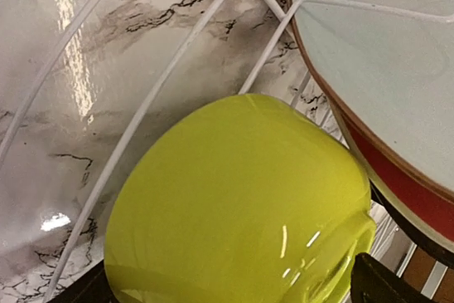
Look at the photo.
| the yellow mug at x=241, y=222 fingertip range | 37 mm |
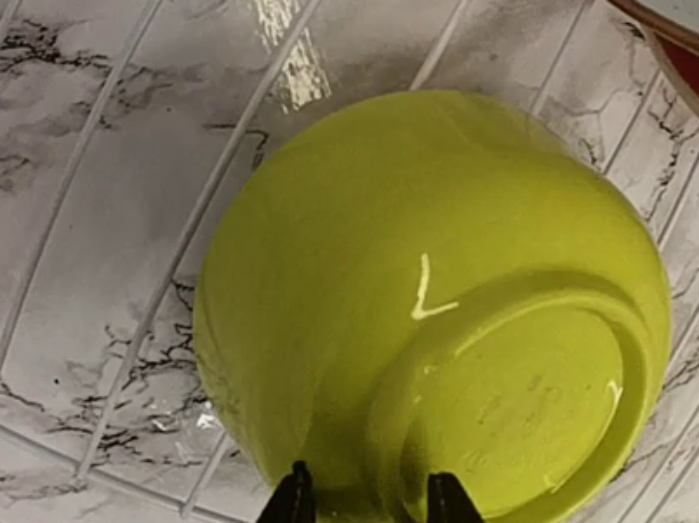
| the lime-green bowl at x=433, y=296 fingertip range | 39 mm |
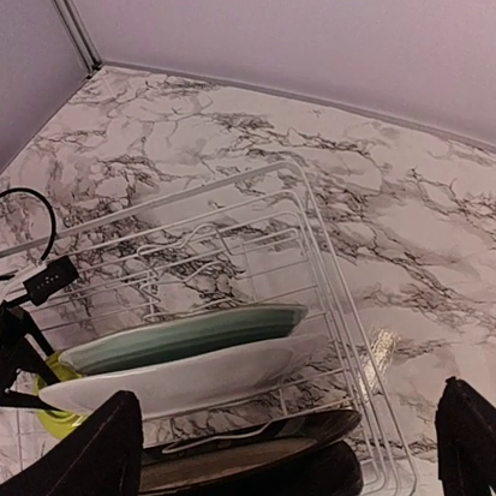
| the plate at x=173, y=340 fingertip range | 136 mm |
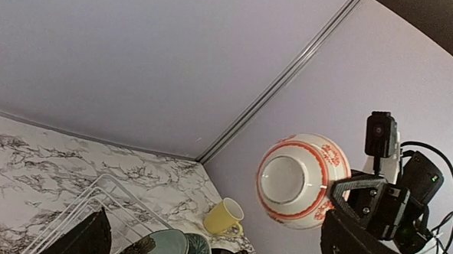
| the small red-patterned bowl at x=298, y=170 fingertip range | 165 mm |
